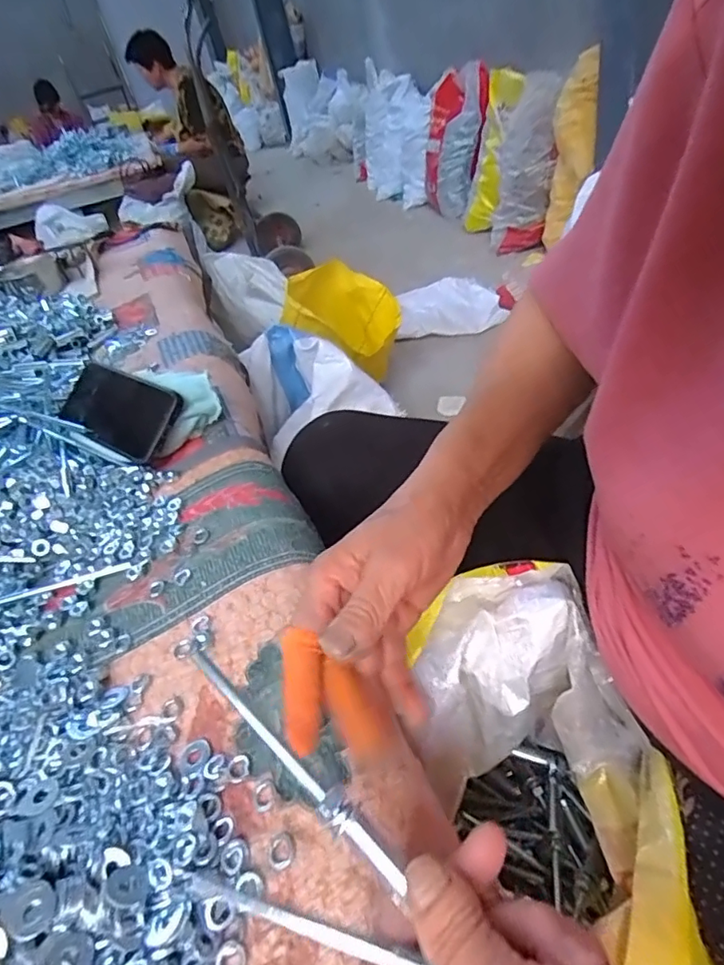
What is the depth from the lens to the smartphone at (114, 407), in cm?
55.5
